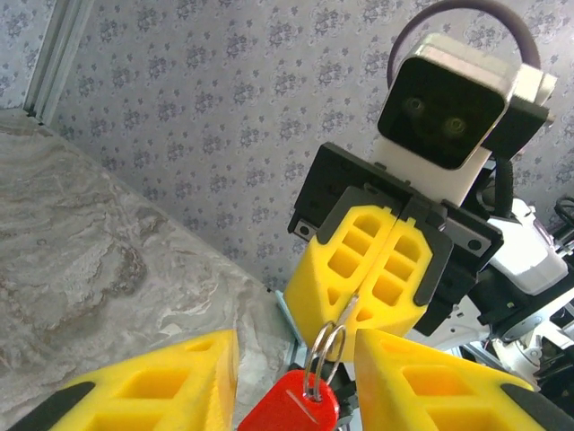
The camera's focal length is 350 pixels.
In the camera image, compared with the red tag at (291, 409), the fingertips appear higher.
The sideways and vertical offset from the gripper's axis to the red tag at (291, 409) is 1 mm left and 37 mm down.
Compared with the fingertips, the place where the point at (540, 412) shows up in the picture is lower.
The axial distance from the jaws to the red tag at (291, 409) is 9 mm.
